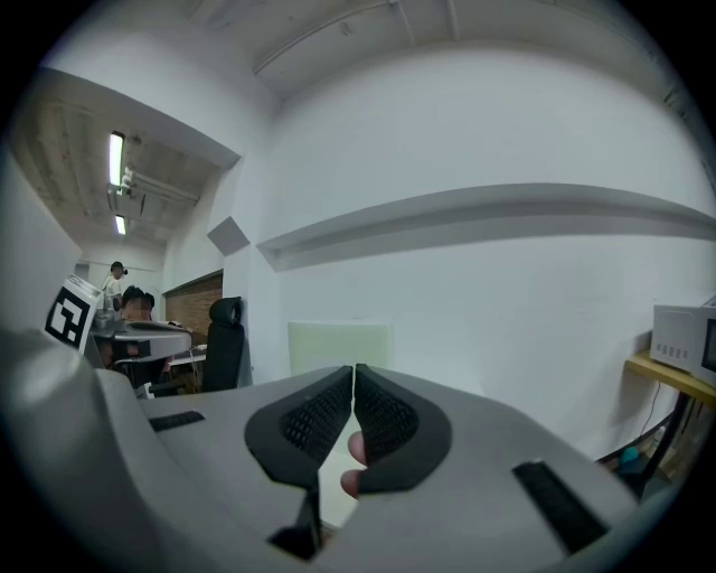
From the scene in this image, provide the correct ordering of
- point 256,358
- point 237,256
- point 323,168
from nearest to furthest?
point 323,168
point 256,358
point 237,256

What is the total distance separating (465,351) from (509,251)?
0.437 m

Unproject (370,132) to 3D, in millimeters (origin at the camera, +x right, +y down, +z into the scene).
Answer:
(56, -726, 655)

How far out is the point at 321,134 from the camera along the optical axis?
796 mm

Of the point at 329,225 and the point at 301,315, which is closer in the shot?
the point at 329,225

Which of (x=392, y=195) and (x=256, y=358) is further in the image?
(x=256, y=358)

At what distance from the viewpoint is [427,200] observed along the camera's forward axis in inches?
22.73

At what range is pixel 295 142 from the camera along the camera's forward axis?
2.921ft

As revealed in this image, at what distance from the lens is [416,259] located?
2.273 ft

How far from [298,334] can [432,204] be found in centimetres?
64.7

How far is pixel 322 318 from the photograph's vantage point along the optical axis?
0.856 m

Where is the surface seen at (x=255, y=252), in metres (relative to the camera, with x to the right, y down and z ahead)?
(-0.631, -0.187, 0.927)

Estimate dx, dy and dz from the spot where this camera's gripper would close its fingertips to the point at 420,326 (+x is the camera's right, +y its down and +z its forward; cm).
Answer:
(25.6, 12.4, 55.3)

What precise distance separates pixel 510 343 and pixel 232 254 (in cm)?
160.6

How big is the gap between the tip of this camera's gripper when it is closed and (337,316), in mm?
732

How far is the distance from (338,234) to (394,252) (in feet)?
1.049

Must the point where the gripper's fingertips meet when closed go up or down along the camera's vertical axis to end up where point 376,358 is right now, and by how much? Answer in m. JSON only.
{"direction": "down", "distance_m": 0.081}

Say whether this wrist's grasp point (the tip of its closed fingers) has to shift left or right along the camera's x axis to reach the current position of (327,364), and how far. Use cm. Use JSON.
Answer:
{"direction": "left", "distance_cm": 5.8}

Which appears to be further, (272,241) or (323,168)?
(272,241)

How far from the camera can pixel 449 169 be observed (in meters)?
0.500

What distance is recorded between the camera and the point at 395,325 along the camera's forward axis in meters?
0.702

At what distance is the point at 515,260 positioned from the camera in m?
0.524

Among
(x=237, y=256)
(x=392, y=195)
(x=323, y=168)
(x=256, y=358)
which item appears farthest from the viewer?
(x=237, y=256)

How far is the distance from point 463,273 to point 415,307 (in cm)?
23.7

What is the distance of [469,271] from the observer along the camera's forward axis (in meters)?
0.600

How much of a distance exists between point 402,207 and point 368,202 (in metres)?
0.135

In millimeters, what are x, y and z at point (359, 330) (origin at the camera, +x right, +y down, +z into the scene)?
(1, 87, 302)
